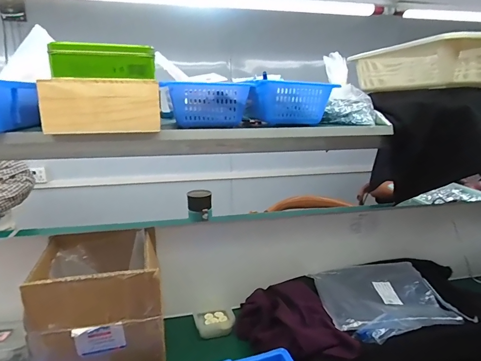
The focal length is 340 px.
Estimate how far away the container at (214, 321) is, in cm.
75.3
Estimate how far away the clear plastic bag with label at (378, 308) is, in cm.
72.8
